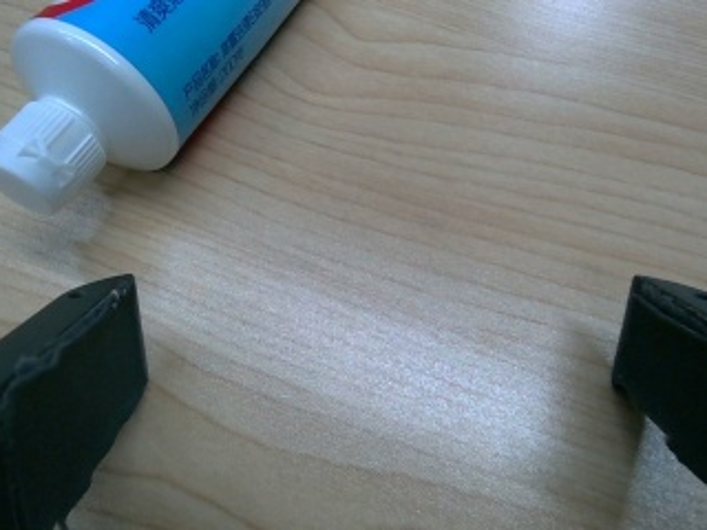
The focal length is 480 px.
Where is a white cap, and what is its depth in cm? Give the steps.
Pixel: (45, 153)
Endpoints: (7, 194), (84, 117)
Apparent size = √((84 − 7)² + (194 − 117)²) = 109 px
Actual size ≈ 2.1 cm
Depth = focal length × actual size ÷ apparent size = 480 × 2.1 ÷ 109 = 9.2 cm
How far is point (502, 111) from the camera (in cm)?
13.0
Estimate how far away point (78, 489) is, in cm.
6.6
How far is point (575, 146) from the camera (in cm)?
12.5
